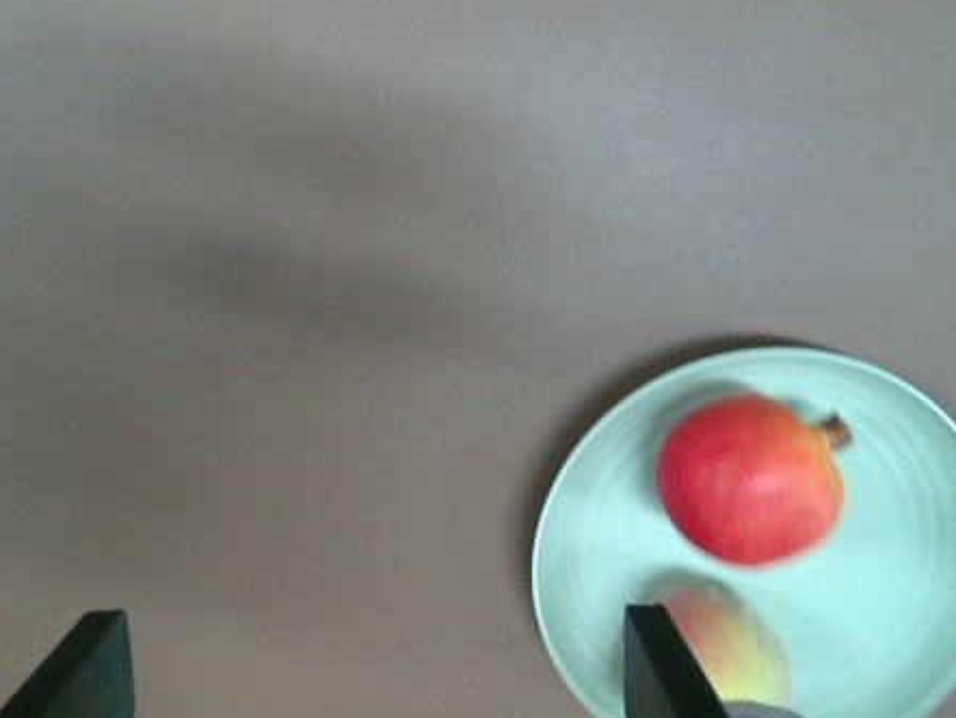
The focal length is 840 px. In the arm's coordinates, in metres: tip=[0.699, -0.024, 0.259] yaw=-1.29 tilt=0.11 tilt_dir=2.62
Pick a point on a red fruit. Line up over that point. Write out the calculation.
Red fruit: pixel (747, 476)
Where the gripper would land: (447, 337)
Gap right in the picture ≈ 0.131 m
Gap up in the picture ≈ -0.045 m
Picture right, in the arm's axes = (cos(yaw), sin(yaw)) = (cos(-1.29), sin(-1.29)) = (0.277, -0.961)
Picture up, in the arm's axes = (-sin(yaw), cos(yaw)) = (0.961, 0.277)
Move = gap right × picture right + gap up × picture up = 0.131 × (0.277, -0.961) + (-0.045) × (0.961, 0.277) = (-0.007, -0.138) m
Goal = tip + move = (0.699, -0.024) + (-0.007, -0.138) = (0.692, -0.162) m
Distance to move = √((-0.007)² + (-0.138)²) = 0.138 m
Lined up before moving (within 0.02 m)? 0.138 ≥ 0.02, so no
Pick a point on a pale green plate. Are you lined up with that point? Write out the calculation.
Pale green plate: pixel (883, 615)
Where the gripper would land: (447, 337)
Gap right in the picture ≈ 0.226 m
Gap up in the picture ≈ -0.146 m
Picture right, in the arm's axes = (cos(yaw), sin(yaw)) = (cos(-1.29), sin(-1.29)) = (0.277, -0.961)
Picture up, in the arm's axes = (-sin(yaw), cos(yaw)) = (0.961, 0.277)
Move = gap right × picture right + gap up × picture up = 0.226 × (0.277, -0.961) + (-0.146) × (0.961, 0.277) = (-0.078, -0.258) m
Goal = tip + move = (0.699, -0.024) + (-0.078, -0.258) = (0.621, -0.282) m
Distance to move = √((-0.078)² + (-0.258)²) = 0.270 m
Lined up (within 0.02 m)? 0.270 ≥ 0.02, so no
